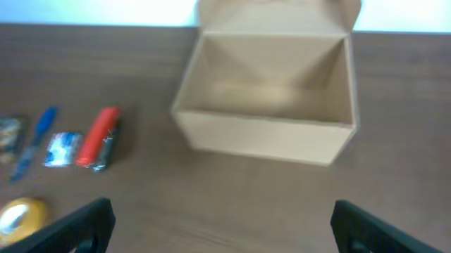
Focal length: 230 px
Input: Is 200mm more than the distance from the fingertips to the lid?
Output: nope
